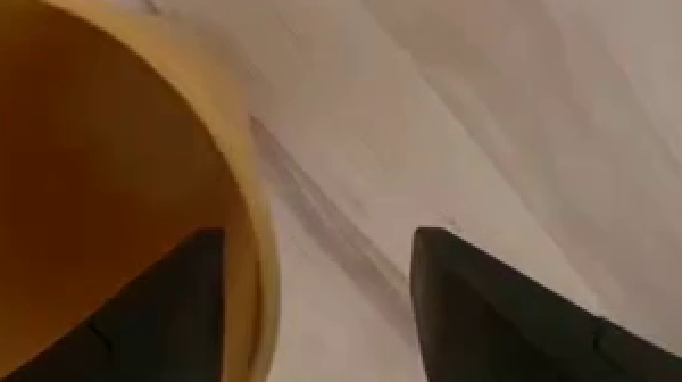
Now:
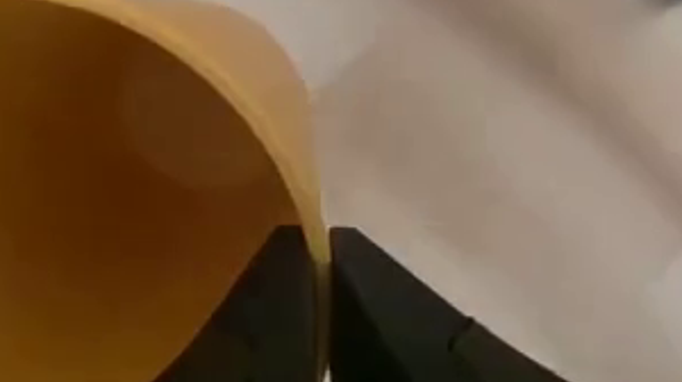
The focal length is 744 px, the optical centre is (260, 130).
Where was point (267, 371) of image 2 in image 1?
on the gripper
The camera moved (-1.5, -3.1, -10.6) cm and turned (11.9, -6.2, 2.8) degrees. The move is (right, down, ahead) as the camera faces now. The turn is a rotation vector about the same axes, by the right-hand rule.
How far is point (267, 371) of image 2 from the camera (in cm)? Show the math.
Match in image 1: it moves with the camera, so can't triangulate
Estimated depth ≈ 6.5 cm
